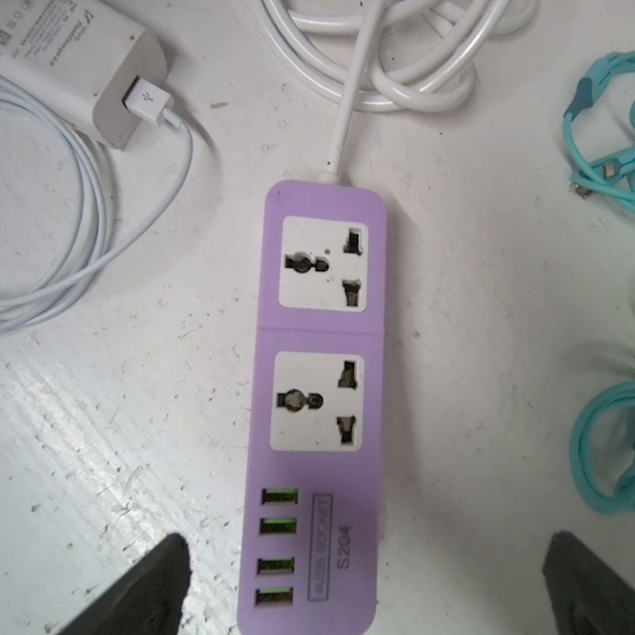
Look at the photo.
Cutting the photo along a vertical line between the white charger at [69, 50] and the purple power strip, which half, left or right, would the white charger end up in? -> left
Taking the white charger as zero, is the gripper's sideways error toward the camera's left or right? -> right
